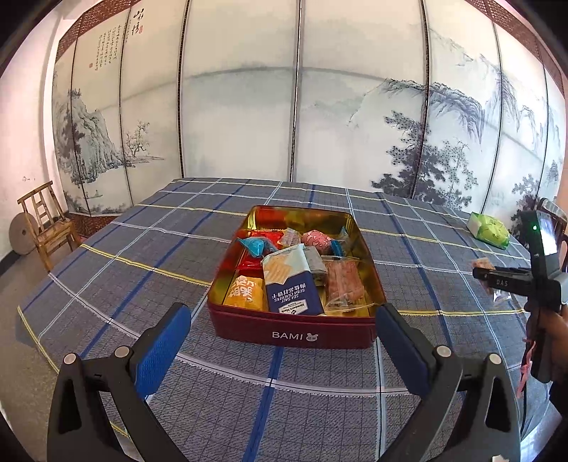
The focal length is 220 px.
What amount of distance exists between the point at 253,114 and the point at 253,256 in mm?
672

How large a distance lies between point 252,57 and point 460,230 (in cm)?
92.1

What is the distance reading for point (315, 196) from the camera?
1.930ft

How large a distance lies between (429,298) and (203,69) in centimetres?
101.6

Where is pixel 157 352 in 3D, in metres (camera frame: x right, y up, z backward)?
(-0.048, -0.043, -0.066)

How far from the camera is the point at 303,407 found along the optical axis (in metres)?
0.148

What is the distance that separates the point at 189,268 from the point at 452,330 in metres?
0.383

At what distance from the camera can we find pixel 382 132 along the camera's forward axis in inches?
26.73

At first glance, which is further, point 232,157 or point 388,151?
point 232,157

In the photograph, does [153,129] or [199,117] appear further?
[153,129]

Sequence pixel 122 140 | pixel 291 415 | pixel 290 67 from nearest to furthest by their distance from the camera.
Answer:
pixel 291 415
pixel 290 67
pixel 122 140

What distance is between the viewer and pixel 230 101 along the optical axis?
70.7 cm

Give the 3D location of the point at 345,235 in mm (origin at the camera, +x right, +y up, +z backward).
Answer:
(99, 10, -338)

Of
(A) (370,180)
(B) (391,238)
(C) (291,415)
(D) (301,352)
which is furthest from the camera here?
(A) (370,180)

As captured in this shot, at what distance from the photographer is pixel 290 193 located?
598 millimetres

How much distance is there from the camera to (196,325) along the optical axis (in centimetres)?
21.8

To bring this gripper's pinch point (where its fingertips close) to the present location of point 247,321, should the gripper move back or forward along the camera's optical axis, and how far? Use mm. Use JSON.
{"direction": "forward", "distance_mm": 56}

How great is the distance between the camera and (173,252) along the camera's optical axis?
1.086 ft

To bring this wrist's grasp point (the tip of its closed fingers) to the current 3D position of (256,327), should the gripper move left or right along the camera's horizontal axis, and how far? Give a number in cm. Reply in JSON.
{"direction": "left", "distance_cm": 2.4}

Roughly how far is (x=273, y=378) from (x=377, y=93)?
86.6cm

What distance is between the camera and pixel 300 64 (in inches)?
23.66

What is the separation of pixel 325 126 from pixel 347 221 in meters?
0.515

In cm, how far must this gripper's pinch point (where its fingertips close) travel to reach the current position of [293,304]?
9.6

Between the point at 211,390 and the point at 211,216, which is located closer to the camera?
the point at 211,390

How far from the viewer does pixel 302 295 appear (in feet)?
0.738

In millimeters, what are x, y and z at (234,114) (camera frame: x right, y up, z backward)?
(-187, 492, -736)

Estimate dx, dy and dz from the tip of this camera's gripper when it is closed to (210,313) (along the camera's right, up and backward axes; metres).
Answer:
(-0.067, -0.033, -0.059)
